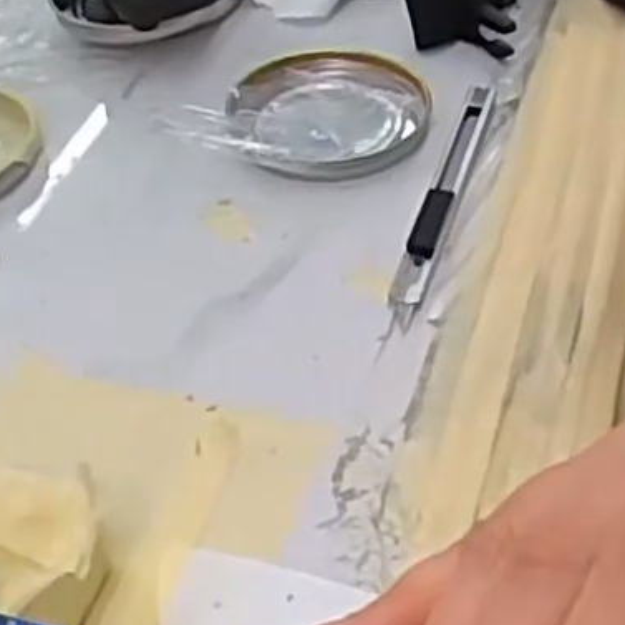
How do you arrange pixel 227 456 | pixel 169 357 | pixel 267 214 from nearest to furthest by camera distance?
pixel 227 456 → pixel 169 357 → pixel 267 214

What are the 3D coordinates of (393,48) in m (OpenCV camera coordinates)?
(0.035, -0.115, 0.493)

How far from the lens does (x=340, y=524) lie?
30.7 centimetres

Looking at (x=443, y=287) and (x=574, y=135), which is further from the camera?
(x=574, y=135)

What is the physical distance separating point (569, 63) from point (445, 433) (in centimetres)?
20.5

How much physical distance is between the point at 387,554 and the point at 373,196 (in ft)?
0.524

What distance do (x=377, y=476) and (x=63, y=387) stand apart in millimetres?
104

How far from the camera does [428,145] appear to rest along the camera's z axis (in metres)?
0.432

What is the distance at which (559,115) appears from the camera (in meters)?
0.437

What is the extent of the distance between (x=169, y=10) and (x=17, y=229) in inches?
5.10

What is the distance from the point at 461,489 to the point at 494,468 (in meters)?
0.013

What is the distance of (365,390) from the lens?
34.3cm

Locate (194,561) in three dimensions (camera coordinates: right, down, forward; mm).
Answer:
(-31, 66, 299)

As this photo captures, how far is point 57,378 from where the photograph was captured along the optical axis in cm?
35.3

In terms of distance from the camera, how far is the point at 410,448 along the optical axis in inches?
12.79

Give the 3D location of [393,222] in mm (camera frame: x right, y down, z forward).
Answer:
(29, -33, 409)

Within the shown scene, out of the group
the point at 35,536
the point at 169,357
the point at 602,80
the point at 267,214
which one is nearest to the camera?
the point at 35,536

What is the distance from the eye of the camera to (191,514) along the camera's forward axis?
31.1 centimetres

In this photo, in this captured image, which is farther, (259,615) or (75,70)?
(75,70)

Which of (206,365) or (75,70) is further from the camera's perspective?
(75,70)

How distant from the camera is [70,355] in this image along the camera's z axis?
0.361 meters

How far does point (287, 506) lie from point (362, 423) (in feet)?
0.122

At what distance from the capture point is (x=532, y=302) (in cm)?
36.1
